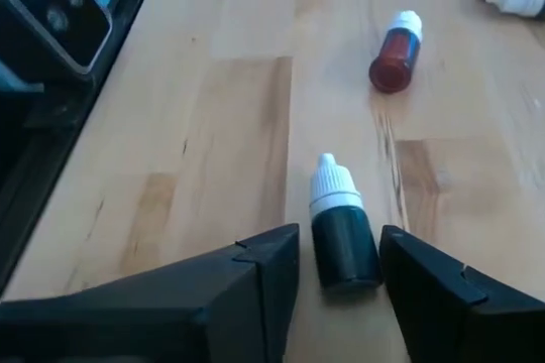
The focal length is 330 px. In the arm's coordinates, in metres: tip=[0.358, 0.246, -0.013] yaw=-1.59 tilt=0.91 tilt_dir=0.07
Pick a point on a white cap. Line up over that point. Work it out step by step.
White cap: pixel (334, 186)
Spot straight below the gripper: (346, 239)
Gap right in the picture ≈ -0.003 m
Gap up in the picture ≈ 0.012 m
Picture right, in the arm's axes = (cos(yaw), sin(yaw)) = (cos(-1.59), sin(-1.59)) = (-0.019, -1.000)
Picture up, in the arm's axes = (-sin(yaw), cos(yaw)) = (1.000, -0.019)
Move = gap right × picture right + gap up × picture up = -0.003 × (-0.019, -1.000) + 0.012 × (1.000, -0.019) = (0.012, 0.003) m
Target = tip + move = (0.358, 0.246) + (0.012, 0.003) = (0.370, 0.249) m
Length of the move = √(0.012² + 0.003²) = 0.012 m
Lined up to begin with (within 0.02 m)? 0.012 < 0.02, so yes
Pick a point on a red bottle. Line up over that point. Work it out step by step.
Red bottle: pixel (396, 55)
Spot straight below the gripper: (346, 239)
Gap right in the picture ≈ 0.023 m
Gap up in the picture ≈ 0.068 m
Picture right, in the arm's axes = (cos(yaw), sin(yaw)) = (cos(-1.59), sin(-1.59)) = (-0.019, -1.000)
Picture up, in the arm's axes = (-sin(yaw), cos(yaw)) = (1.000, -0.019)
Move = gap right × picture right + gap up × picture up = 0.023 × (-0.019, -1.000) + 0.068 × (1.000, -0.019) = (0.068, -0.024) m
Target = tip + move = (0.358, 0.246) + (0.068, -0.024) = (0.426, 0.222) m
Length of the move = √(0.068² + (-0.024)²) = 0.072 m
Lined up to begin with (within 0.02 m)? 0.072 ≥ 0.02, so no
